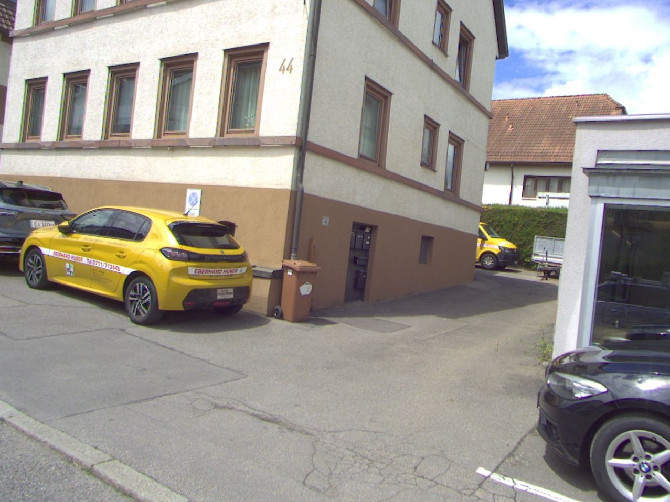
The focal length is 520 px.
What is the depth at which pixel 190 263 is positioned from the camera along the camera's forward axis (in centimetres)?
681

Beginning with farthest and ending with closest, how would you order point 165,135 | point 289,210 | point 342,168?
point 165,135 > point 342,168 > point 289,210

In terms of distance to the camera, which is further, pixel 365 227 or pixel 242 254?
pixel 365 227

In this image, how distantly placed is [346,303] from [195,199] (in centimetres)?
348

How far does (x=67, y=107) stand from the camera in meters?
12.8

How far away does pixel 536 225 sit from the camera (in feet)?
73.5

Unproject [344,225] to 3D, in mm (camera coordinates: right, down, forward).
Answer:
(205, -469, 9879)

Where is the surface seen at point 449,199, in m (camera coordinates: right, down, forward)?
(3.09, -1.32, 13.72)

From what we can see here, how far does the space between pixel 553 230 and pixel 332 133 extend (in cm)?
1595

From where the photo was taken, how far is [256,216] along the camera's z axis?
894 centimetres

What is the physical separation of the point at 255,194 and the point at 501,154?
23.0 metres

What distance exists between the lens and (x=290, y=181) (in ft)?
28.3

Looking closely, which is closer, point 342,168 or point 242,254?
point 242,254

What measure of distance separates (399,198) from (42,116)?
9234mm

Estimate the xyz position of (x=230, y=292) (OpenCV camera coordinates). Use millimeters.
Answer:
(-1450, 558, 7315)

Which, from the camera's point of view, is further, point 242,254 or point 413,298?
point 413,298

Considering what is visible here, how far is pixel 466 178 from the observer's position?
48.4ft

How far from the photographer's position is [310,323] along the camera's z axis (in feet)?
27.7

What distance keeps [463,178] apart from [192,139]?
787 centimetres

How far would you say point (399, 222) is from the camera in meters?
11.6

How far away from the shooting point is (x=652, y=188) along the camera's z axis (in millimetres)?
4982

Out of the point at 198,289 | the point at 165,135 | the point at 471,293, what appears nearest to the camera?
the point at 198,289

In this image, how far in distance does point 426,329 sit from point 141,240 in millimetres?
4685
